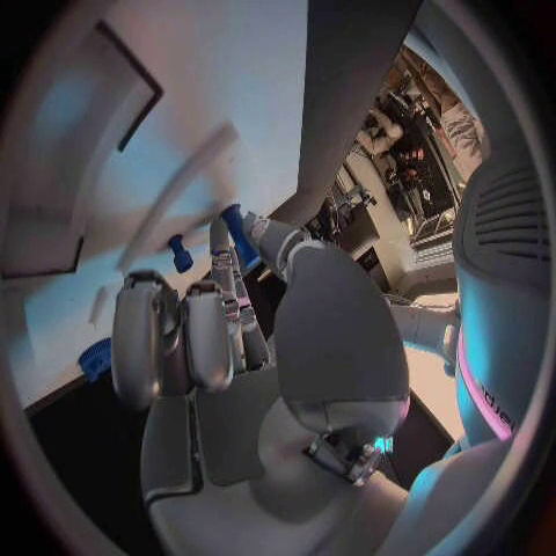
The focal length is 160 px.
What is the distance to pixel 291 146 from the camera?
11.9 centimetres

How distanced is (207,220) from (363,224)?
5.157 ft

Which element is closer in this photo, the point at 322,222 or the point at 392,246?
the point at 322,222

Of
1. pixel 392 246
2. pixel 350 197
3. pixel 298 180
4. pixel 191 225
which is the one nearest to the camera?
pixel 191 225

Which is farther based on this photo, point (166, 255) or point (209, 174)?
point (166, 255)

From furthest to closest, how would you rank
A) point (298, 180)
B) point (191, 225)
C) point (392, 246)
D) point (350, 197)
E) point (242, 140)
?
1. point (392, 246)
2. point (350, 197)
3. point (298, 180)
4. point (191, 225)
5. point (242, 140)

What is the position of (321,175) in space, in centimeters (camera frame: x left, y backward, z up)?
(-8.0, -24.0, 13.9)

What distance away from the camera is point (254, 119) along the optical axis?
0.073 meters

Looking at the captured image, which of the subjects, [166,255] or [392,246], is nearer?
[166,255]

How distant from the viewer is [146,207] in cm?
6.3

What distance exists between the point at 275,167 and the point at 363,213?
154.4cm

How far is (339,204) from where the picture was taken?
4.478 feet

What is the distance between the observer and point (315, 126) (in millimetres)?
115

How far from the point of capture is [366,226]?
133.0 centimetres

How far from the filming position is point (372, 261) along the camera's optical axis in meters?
2.601

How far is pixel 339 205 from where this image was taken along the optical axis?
1.366 m

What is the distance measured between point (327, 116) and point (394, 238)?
3.272 m

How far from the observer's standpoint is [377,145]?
1683 mm

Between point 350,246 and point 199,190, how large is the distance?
1.529m

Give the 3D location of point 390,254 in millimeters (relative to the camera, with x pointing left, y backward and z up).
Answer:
(-2236, -2504, 344)

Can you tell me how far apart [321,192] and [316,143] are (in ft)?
0.729

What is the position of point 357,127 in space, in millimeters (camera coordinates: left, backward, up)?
(-111, -156, 160)
